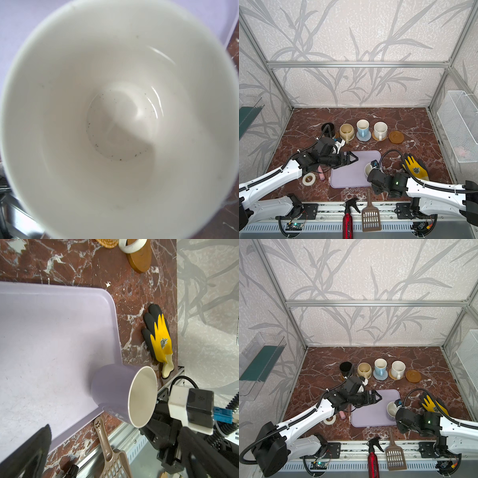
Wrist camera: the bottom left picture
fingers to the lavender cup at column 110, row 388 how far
approximately 11.5 cm

